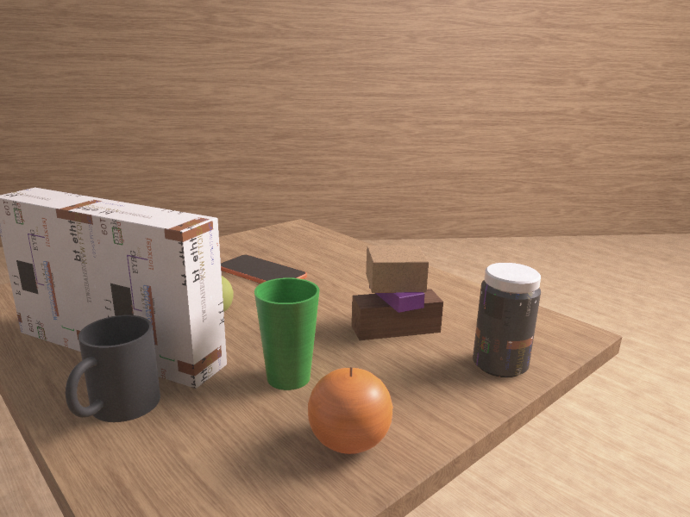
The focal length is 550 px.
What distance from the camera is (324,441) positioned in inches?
19.94

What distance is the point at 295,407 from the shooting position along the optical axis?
0.595 meters

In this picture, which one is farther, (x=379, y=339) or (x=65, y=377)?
(x=379, y=339)

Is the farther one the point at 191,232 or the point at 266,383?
the point at 266,383

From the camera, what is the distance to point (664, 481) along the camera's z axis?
69.41 inches

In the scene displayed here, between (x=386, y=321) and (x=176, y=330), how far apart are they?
275 millimetres

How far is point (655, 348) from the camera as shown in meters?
2.573

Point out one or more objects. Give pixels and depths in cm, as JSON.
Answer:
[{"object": "mug", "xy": [116, 370], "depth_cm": 54.4}, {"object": "box", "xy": [117, 274], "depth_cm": 61.8}, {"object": "cup", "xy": [287, 329], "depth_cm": 58.8}]

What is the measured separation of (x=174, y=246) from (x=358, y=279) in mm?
420

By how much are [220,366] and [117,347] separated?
149 millimetres

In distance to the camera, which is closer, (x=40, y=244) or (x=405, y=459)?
(x=405, y=459)

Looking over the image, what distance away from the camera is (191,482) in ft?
1.600

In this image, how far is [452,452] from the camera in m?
0.532

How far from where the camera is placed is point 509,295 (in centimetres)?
61.9

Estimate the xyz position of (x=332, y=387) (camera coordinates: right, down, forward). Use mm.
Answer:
(-12, 119, 507)

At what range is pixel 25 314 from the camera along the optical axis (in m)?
0.719

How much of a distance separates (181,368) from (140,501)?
0.177m

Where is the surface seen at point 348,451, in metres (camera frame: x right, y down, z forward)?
(0.003, 0.179, 0.506)
